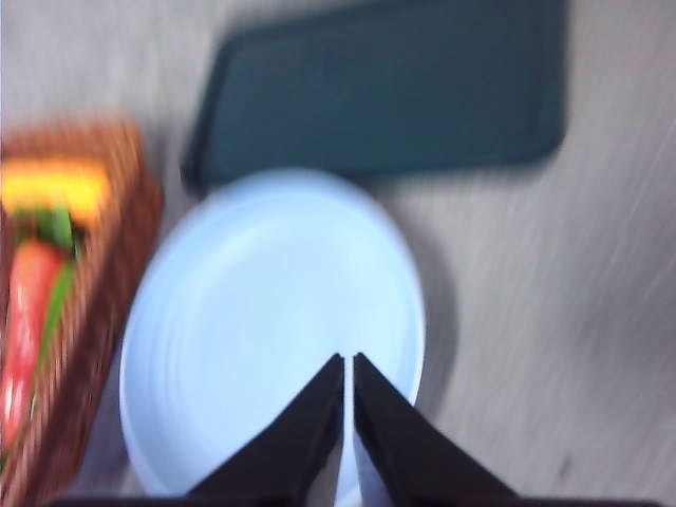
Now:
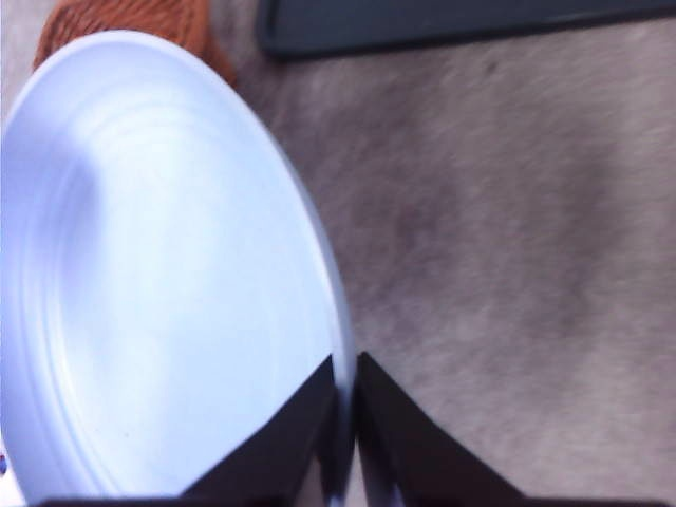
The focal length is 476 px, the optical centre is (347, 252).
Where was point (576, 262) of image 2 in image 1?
[438, 365]
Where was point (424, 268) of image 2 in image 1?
hidden
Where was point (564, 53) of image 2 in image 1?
[423, 199]
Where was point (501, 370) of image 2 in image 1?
hidden
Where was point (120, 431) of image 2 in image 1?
out of view
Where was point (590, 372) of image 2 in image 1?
hidden
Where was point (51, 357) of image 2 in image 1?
out of view
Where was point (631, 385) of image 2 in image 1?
hidden
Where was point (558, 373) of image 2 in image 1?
hidden
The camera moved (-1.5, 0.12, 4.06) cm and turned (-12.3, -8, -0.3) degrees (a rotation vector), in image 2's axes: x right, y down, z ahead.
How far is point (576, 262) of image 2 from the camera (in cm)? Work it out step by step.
Same point in image 1: (438, 365)
Lens distortion: small
With the camera's turn undone = (438, 365) rotated by (12.3, 8, 0.3) degrees = (506, 263)
Disparity in x = 506 − 576 = -70 px
Pixels from centre = 506 − 347 = 159 px
Depth = (focal length × move right − pixels from centre × move ahead) ÷ disparity = (476 × (-1.5) − 159 × 4.06) ÷ (-70) = (-714 − 645.54) ÷ (-70) = -1359.54 ÷ (-70) = 19.4 cm
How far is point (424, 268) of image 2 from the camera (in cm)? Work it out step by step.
Same point in image 1: hidden, so can't triangulate
Depth by eye ≈ 23.4 cm
